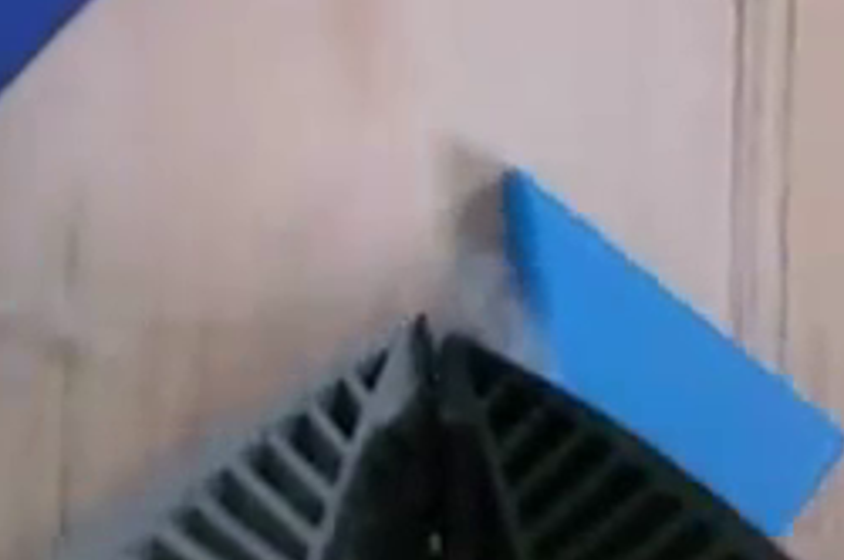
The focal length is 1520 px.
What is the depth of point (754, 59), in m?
0.13
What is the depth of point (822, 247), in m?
0.13
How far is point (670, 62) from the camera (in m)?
0.13
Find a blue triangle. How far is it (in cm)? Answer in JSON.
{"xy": [633, 349], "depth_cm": 12.3}
